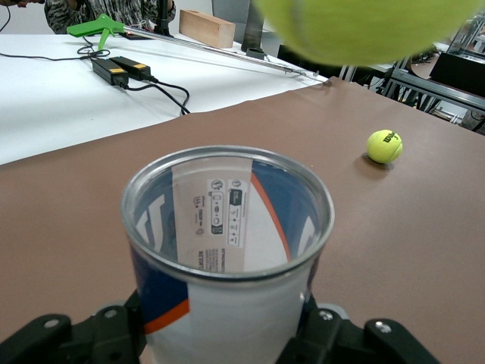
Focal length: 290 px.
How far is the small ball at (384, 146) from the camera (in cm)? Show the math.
Real size: about 6.9 cm
Edges: (366, 146), (402, 146)
Size in the image = 402 - 366 = 36 px
Depth = focal length * real size / size in the image = 290 * 6.9 / 36 = 55.6 cm
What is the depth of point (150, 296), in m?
0.11
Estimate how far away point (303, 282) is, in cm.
11.1
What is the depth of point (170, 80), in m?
0.79
